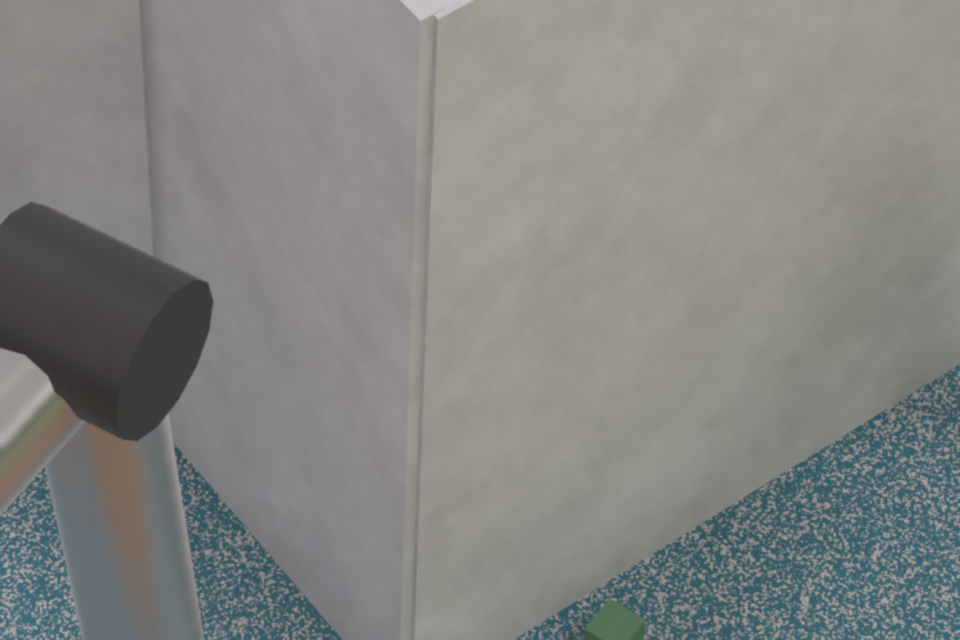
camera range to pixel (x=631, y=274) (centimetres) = 201
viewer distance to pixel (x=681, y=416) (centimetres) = 217
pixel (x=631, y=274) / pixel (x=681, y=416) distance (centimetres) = 18
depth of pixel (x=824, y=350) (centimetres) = 223
